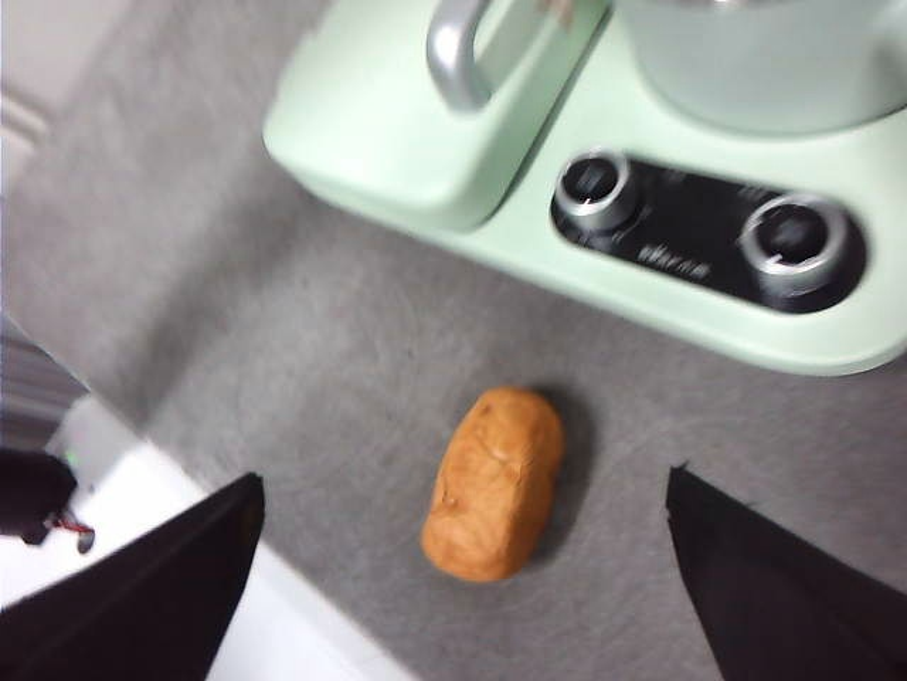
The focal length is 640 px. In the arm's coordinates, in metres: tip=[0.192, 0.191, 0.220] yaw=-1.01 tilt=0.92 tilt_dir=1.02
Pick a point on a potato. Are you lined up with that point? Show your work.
Potato: at (495, 484)
Spot straight below the gripper: (692, 570)
Error right in the picture ~ -0.070 m
Error up in the picture ~ 0.033 m
Picture right, in the arm's axes = (cos(yaw), sin(yaw)) = (cos(-1.01), sin(-1.01)) = (0.532, -0.847)
Picture up, in the arm's axes = (-sin(yaw), cos(yaw)) = (0.847, 0.532)
Move = error right * picture right + error up * picture up = -0.070 * (0.532, -0.847) + 0.033 * (0.847, 0.532) = (-0.009, 0.077) m
Target = tip + move = (0.192, 0.191) + (-0.009, 0.077) = (0.183, 0.268) m
Distance to move = sqrt((-0.009)**2 + 0.077**2) = 0.078 m
Lined up (within 0.02 m)? 0.078 >= 0.02, so no
